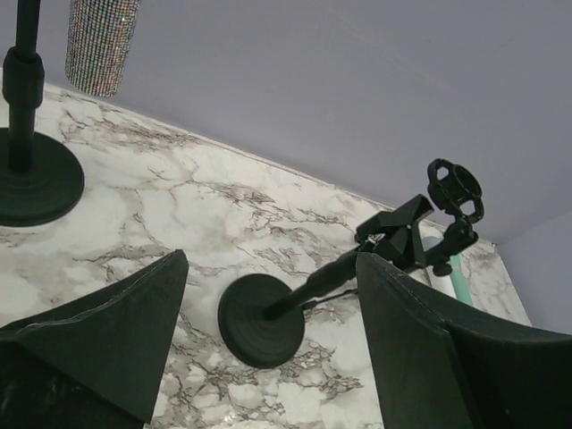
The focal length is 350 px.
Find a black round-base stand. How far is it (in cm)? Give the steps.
Position in the image: (264, 343)
Edges: (236, 281), (285, 362)
Size in the image = sqrt((285 - 236)^2 + (362 - 281)^2) = 95 px
True size ≈ 10.6 cm
Distance = focal length * true size / size in the image = 350 * 10.6 / 95 = 39.1 cm
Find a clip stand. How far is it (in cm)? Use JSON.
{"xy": [261, 312], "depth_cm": 39.6}
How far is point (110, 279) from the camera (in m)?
0.343
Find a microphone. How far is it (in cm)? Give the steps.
Position in the image: (102, 24)
Edges: (68, 44), (129, 49)
Size in the image = sqrt((129 - 68)^2 + (49 - 44)^2) = 61 px
True size ≈ 4.1 cm
Distance = focal length * true size / size in the image = 350 * 4.1 / 61 = 23.5 cm
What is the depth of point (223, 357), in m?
0.365
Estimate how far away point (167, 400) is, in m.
0.317
